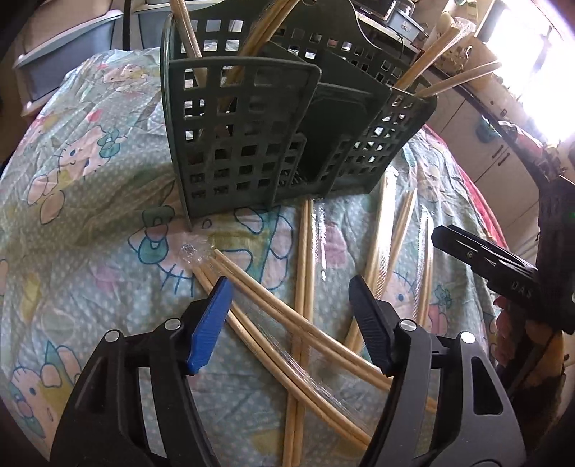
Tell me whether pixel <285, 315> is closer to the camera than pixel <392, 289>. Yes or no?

yes

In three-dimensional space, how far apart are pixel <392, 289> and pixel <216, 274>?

Just about 12.8 cm.

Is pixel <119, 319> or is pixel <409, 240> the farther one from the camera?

Pixel <409, 240> is the farther one.

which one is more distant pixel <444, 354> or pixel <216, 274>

Pixel <216, 274> is further away.

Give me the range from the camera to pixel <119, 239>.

11.6 cm or so.

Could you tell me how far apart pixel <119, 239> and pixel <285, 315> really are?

Around 11.7 cm.

